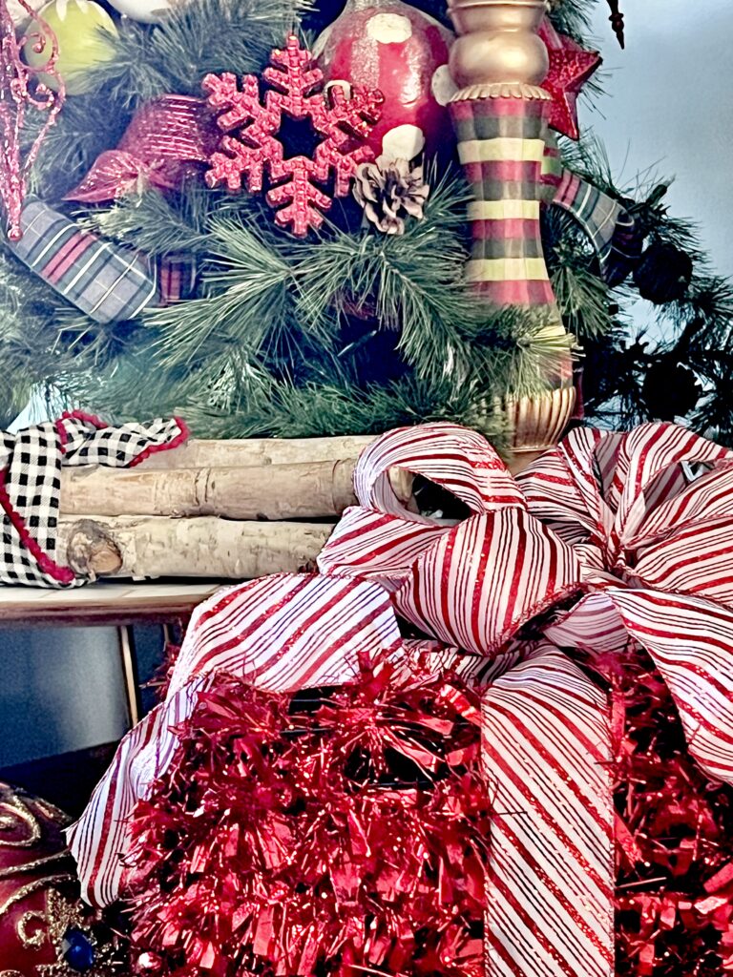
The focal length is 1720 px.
Between the striped plaid candlestick at [505, 197] and the pinecone at [390, 194], how far is it? In inches, please. -> 3.0 inches
For this image, determine the depth of the bow loop at [488, 579]. In inches, please. -> 32.3 inches
I want to know how far the striped plaid candlestick at [505, 197] is from the camera. In inches, please. -> 43.5 inches
Give the depth of the pink glitter snowflake ornament at [266, 143] relative to the camera. In inches, please. -> 44.4 inches
the camera and the red star ornament at [566, 77] more than 99 inches apart? -> No
So how far away from us is the white birch log at [219, 490] in this picture? In inches, please. -> 41.7 inches
Is the gap between the camera and the pinecone smaller than 74 inches? -> Yes
